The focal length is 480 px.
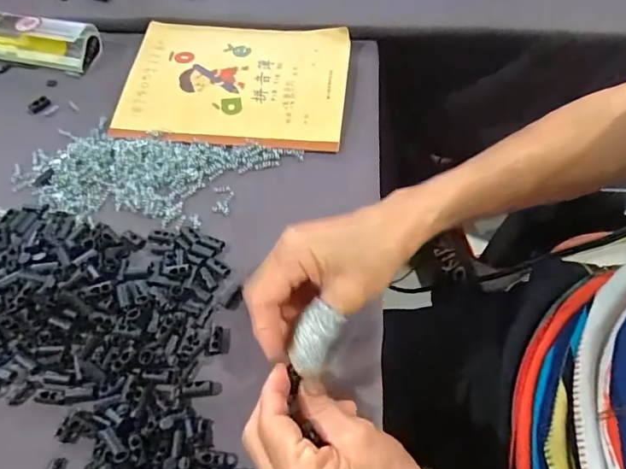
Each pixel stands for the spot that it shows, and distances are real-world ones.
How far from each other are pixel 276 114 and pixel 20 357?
267 millimetres

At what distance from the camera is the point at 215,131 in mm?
436

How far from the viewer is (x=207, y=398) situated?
0.34 metres

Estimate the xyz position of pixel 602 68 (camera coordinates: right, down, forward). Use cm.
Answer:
(31.3, -17.9, 48.2)

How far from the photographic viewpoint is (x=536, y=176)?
32.2cm

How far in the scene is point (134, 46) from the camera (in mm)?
507

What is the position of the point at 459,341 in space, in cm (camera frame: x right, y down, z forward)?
(14.0, 10.0, 46.1)

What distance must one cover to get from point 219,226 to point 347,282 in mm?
144

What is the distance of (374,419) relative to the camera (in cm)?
31.8

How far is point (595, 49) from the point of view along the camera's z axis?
1.521 feet

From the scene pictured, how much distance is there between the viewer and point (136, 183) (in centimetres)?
41.2

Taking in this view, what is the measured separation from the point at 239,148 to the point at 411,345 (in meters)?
0.25

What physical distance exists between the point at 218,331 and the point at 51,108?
0.948ft

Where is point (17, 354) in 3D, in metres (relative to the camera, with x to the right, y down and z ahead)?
(-0.202, 0.080, 0.356)

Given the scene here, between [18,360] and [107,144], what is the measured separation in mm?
184

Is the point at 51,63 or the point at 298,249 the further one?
the point at 51,63

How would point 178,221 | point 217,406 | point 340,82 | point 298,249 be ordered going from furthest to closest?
point 340,82 > point 178,221 > point 217,406 > point 298,249

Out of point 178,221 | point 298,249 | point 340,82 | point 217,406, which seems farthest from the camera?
point 340,82

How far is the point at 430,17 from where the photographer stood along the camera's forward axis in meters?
0.62

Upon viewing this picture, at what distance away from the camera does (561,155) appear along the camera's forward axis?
0.33 metres

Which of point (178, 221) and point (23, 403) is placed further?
point (178, 221)

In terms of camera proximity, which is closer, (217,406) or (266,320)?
(266,320)

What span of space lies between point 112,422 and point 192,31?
36.8 cm
